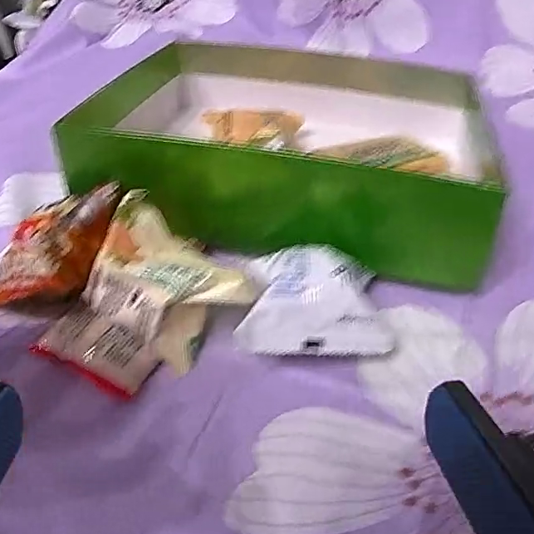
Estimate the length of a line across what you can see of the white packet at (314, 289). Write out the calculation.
True size ≈ 5.4 cm
Endpoints: (313, 355), (316, 245)
Size in pixels = √((316 - 313)² + (355 - 245)²) = 110 px
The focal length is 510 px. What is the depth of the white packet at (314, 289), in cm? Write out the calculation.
Depth = focal length · true size / size in pixels = 510 · 5.4 / 110 = 25.0 cm
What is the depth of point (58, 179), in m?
0.40
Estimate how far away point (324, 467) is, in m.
0.21
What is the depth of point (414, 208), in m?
0.25
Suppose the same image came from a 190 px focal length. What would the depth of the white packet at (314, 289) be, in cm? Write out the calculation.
Depth = focal length · true size / size in pixels = 190 · 5.4 / 110 = 9.3 cm
